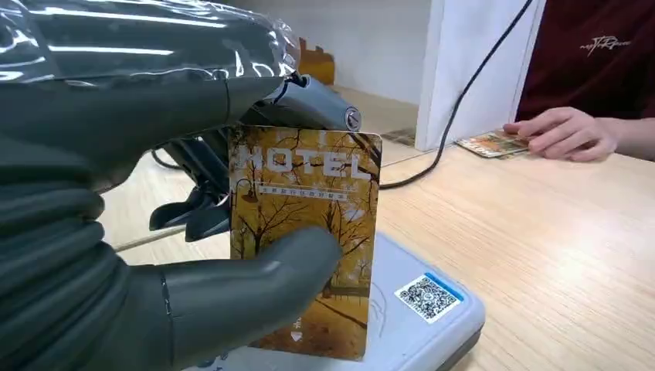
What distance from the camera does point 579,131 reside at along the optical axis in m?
0.42

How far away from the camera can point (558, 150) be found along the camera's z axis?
42.5 centimetres

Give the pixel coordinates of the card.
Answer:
(313,219)

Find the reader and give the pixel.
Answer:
(418, 308)
